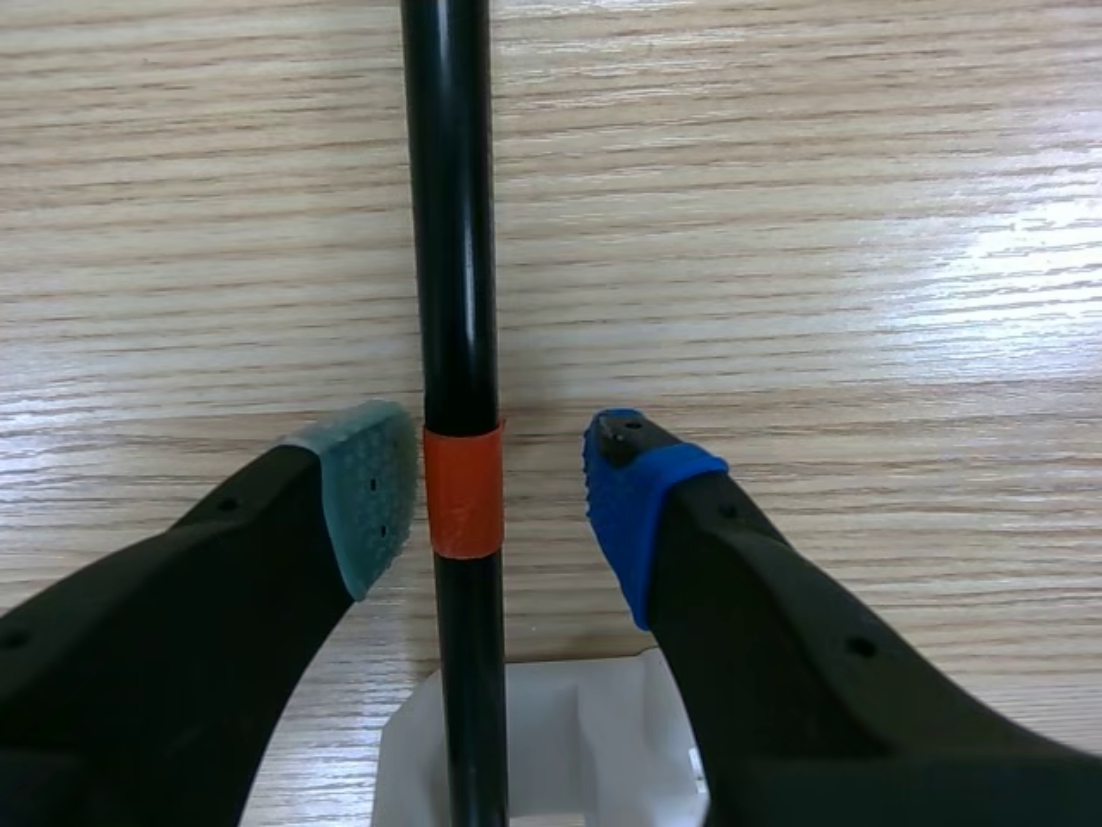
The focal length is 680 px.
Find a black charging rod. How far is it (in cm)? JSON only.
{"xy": [450, 207], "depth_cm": 8.9}
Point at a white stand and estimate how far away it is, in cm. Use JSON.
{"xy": [569, 741], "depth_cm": 15.1}
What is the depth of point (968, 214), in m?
0.123
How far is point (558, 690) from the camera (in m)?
0.157
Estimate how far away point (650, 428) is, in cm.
9.9
